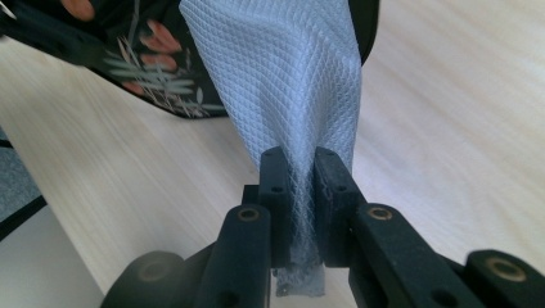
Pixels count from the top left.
Estimate, in the real 3D scene, the distance from the spot at (239, 100) to the spot at (489, 276). (Unit: inches) 3.7
the spot at (489, 276) or the spot at (108, 114) nearer to camera spot at (489, 276)
How far would I have to move to get from the spot at (66, 140) to the spot at (108, 114) in a straight line in inches? 1.8
Which is nearest the camera out of the spot at (66, 140) and the spot at (273, 16)? spot at (273, 16)
Depth of the spot at (239, 100) minus depth of the spot at (274, 173) in inches? 1.2
The spot at (273, 16) and the spot at (274, 173): distance in inches? 2.2
Let me know the depth of the spot at (274, 116). (Unit: inches) 4.1
